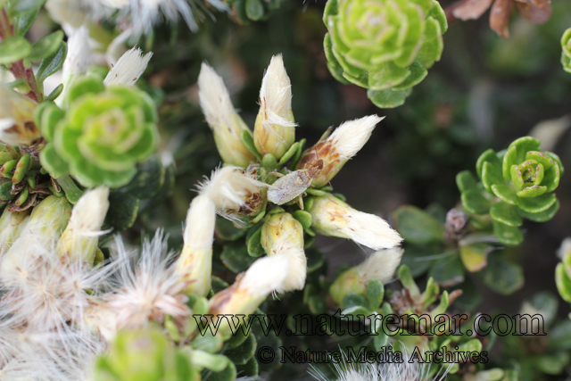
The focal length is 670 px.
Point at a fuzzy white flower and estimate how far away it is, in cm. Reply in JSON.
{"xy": [142, 290], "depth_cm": 6.4}
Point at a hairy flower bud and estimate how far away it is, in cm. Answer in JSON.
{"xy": [275, 111], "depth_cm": 7.0}
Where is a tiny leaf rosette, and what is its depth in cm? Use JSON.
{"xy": [101, 134], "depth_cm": 5.5}
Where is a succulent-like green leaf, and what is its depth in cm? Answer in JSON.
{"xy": [502, 275], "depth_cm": 8.5}
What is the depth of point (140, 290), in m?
0.064
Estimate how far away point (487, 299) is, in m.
0.115
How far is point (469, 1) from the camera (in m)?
0.080
